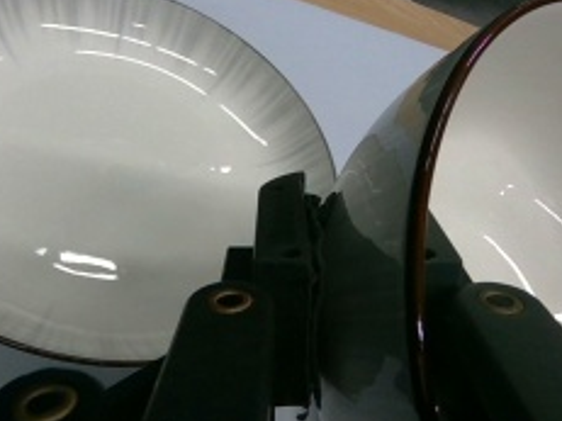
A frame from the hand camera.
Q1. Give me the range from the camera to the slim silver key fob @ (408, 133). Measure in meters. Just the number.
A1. Slim silver key fob not visible

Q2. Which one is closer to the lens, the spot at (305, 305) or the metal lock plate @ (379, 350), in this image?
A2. No metal lock plate in this image

Q3. Give the pixel coordinates of the plate.
A3. (59, 154)

